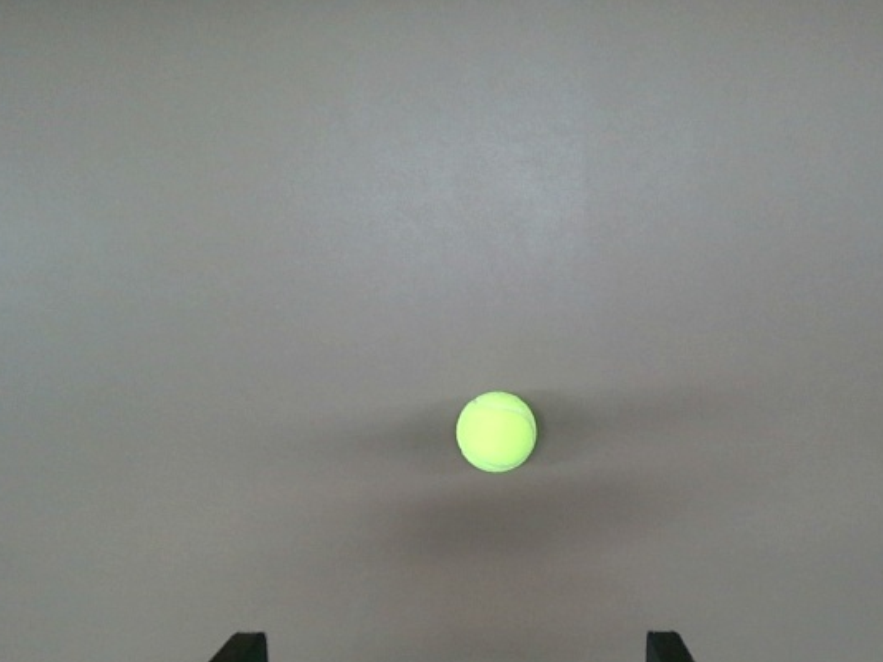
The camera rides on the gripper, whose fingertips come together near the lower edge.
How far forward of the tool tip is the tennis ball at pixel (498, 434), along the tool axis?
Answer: 12.5 inches
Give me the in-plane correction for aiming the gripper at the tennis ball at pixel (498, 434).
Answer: 0.4 inches right, 0.4 inches up
